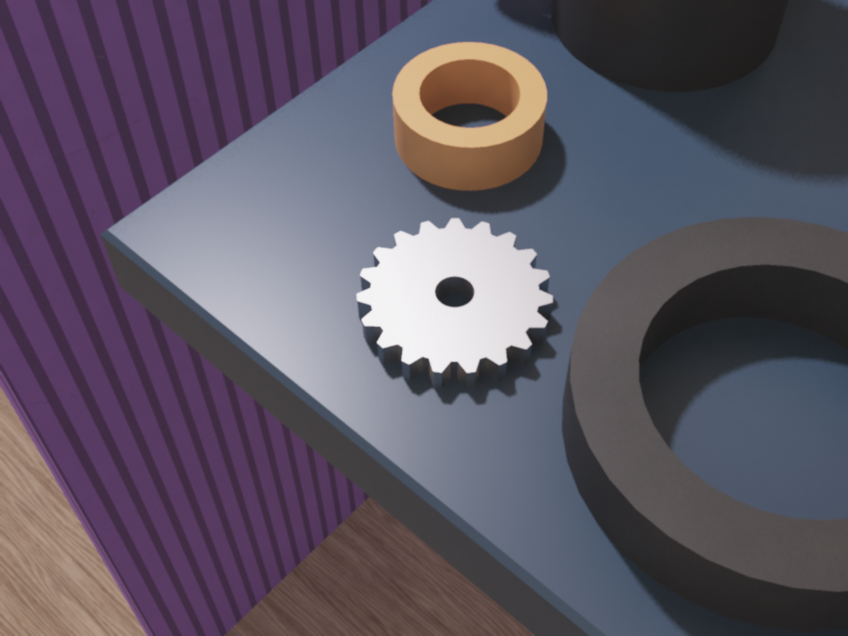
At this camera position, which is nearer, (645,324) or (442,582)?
(645,324)

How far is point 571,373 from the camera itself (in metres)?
0.279

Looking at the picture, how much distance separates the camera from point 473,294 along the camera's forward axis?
12.56 inches

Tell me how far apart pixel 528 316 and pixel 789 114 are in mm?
129

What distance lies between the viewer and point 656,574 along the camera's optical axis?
0.268m

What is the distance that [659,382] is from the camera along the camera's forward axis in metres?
0.305

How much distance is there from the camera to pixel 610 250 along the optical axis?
33.4cm

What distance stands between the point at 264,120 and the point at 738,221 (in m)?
0.159

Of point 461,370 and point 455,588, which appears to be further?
point 455,588

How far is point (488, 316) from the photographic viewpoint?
309 mm

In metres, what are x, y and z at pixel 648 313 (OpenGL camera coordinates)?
(0.059, 0.001, -0.290)

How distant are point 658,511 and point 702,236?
87 millimetres

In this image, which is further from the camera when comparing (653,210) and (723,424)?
(653,210)

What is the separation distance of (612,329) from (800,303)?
6.1 cm

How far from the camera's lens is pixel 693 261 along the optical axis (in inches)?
11.81

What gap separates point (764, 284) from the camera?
12.04 inches

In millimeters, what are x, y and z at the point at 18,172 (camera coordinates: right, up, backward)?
(-193, 69, -525)
